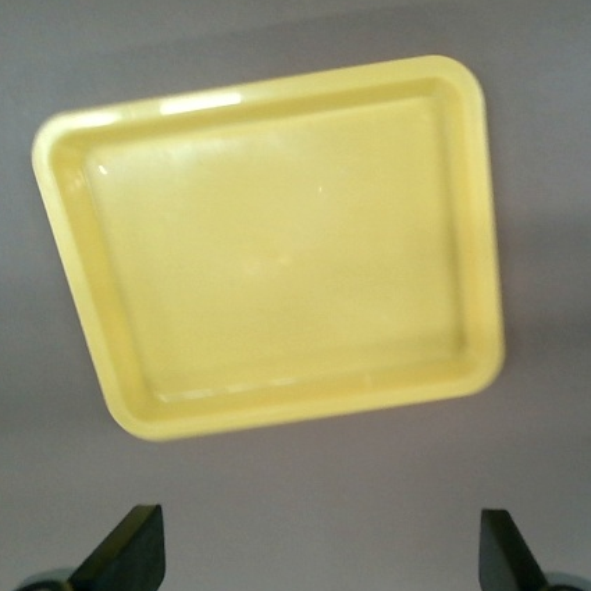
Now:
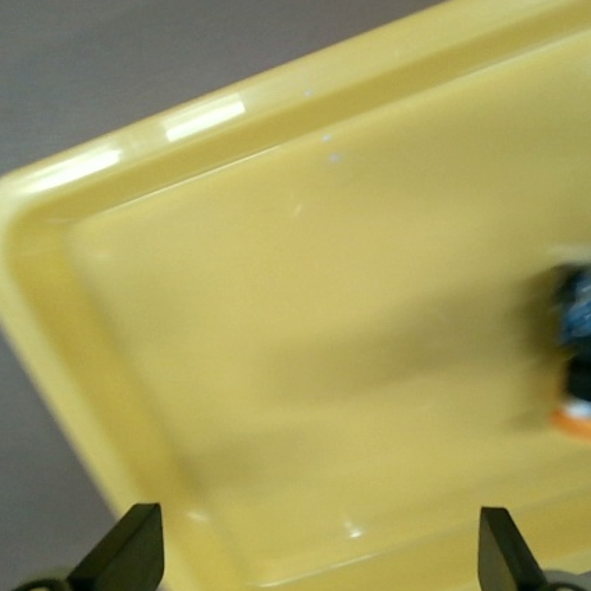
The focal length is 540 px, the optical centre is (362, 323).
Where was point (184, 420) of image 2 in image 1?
[130, 278]
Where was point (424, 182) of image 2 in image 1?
[288, 165]
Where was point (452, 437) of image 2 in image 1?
[287, 319]
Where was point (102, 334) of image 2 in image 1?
[93, 215]
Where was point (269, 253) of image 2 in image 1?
[197, 188]
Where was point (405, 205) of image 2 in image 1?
[276, 176]
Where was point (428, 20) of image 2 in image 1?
[294, 82]
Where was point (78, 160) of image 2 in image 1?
[103, 115]
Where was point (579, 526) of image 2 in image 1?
[354, 388]
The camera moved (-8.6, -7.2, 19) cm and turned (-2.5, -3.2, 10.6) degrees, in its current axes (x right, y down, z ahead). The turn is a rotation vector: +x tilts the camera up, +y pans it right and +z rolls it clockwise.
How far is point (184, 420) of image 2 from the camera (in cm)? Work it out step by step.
In image 1: (130, 278)
Lens distortion: small
With the camera's turn undone = (130, 278) rotated by (2.5, 3.2, -10.6) degrees = (158, 296)
Parallax in y = 296 - 420 = -124 px
Pixels from centre = 296 - 323 = -27 px
Depth = (focal length × move down - pixels from centre × move ahead) / parallax = (540 × (-7.2) - (-27) × 19) / (-124) = (-3888 - (-513)) / (-124) = -3375 / (-124) = 27.2 cm
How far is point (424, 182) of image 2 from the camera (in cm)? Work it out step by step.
In image 1: (288, 165)
Lens distortion: small
With the camera's turn undone = (288, 165) rotated by (2.5, 3.2, -10.6) degrees = (288, 154)
Parallax in x = 288 - 424 = -136 px
Pixels from centre = 288 - 362 = -74 px
Depth = (focal length × move right - pixels from centre × move ahead) / parallax = (540 × (-8.6) - (-74) × 19) / (-136) = (-4644 - (-1406)) / (-136) = -3238 / (-136) = 23.8 cm
